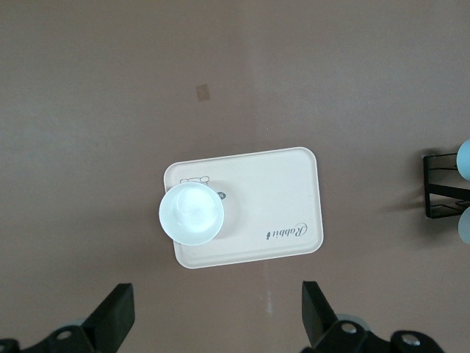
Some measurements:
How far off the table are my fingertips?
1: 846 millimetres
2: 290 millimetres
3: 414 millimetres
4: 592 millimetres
3

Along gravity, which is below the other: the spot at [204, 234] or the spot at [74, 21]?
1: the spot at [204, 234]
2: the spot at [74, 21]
2

